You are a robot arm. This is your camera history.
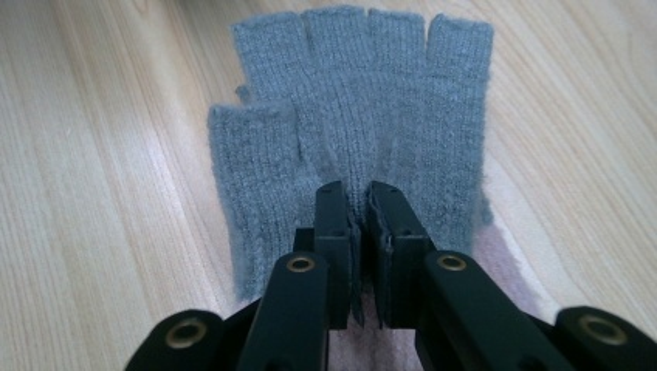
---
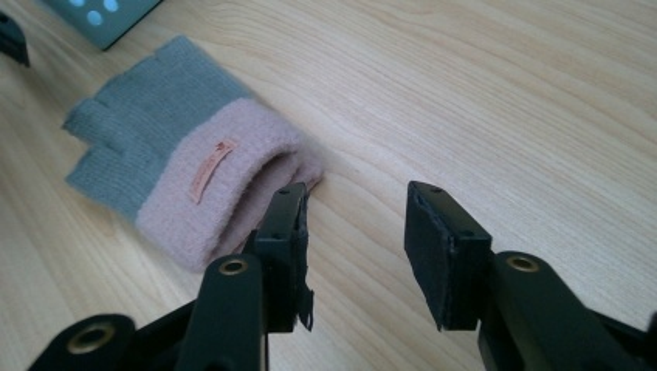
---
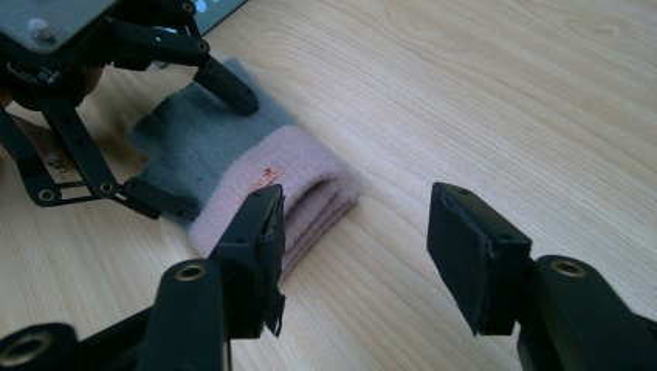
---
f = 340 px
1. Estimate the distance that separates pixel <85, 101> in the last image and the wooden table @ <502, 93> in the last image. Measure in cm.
32.0 cm
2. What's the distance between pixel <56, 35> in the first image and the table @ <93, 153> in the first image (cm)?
6.7 cm
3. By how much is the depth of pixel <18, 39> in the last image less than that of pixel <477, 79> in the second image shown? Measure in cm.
6.6 cm
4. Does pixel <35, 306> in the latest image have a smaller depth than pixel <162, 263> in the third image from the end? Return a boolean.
False
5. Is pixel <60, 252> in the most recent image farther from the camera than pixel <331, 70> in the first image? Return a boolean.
True
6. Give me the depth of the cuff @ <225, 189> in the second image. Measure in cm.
14.0 cm
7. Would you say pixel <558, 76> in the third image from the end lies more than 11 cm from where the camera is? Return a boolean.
True
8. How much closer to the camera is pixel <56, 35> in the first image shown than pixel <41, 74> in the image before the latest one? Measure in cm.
9.0 cm
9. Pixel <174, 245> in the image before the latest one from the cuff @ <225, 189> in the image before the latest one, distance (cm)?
3.3 cm
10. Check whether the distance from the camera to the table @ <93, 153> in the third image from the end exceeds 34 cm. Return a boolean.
False
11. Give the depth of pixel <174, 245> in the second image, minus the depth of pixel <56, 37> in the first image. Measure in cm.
-2.4 cm
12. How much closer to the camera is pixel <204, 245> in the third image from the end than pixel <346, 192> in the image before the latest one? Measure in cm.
3.1 cm
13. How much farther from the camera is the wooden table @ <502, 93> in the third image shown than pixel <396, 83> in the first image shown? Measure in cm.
10.0 cm
